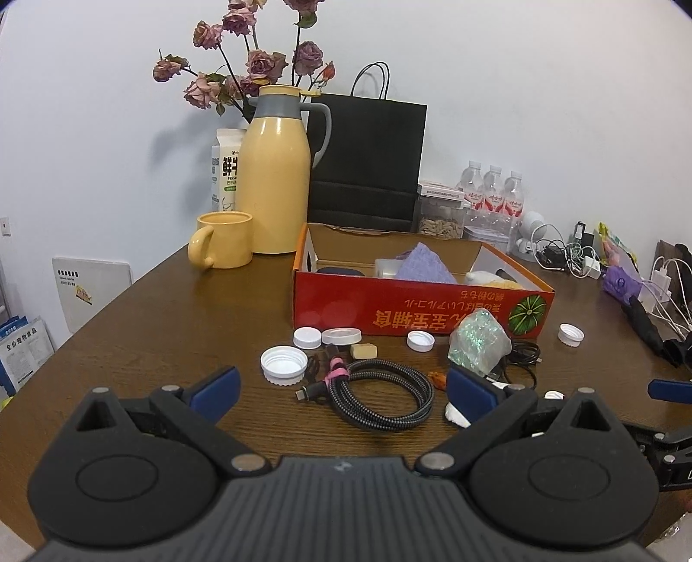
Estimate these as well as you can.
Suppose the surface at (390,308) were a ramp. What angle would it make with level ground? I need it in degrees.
86
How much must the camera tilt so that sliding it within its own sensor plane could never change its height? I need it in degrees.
68
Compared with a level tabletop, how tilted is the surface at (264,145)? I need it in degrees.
75
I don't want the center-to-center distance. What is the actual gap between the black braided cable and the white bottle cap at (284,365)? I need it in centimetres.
2.9
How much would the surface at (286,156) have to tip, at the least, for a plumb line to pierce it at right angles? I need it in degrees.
81
